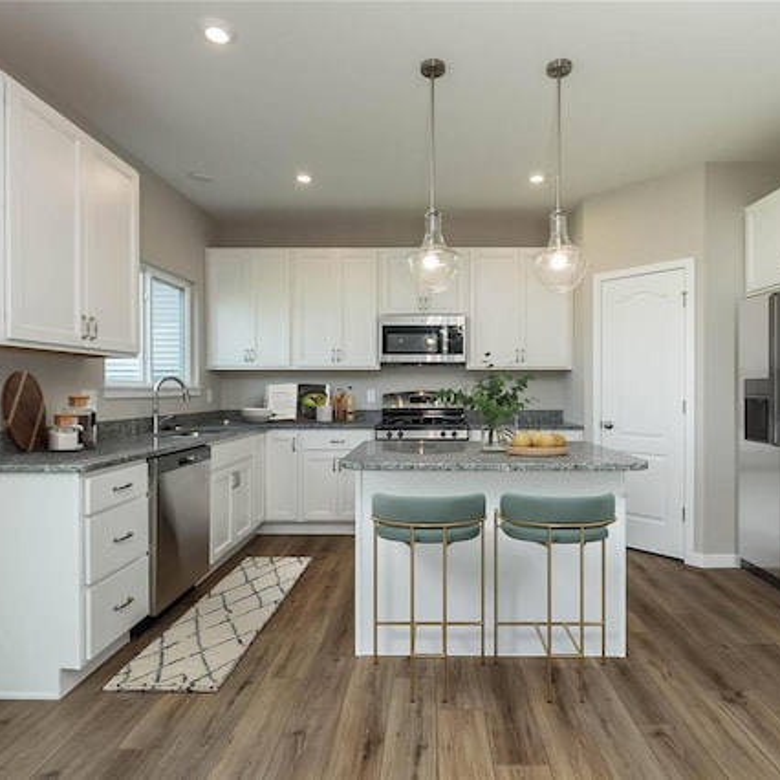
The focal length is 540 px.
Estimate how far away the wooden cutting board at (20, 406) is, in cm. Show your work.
Edges: (23, 370), (23, 452)
Actual size ~ 38.7 cm
Size in the image = 452 - 370 = 82 px
Depth = focal length * actual size / size in the image = 540 * 38.7 / 82 = 254.9 cm
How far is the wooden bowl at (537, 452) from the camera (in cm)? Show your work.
Edges: (506, 452), (567, 452)
Actual size ~ 27.0 cm
Size in the image = 567 - 506 = 61 px
Depth = focal length * actual size / size in the image = 540 * 27.0 / 61 = 239.0 cm
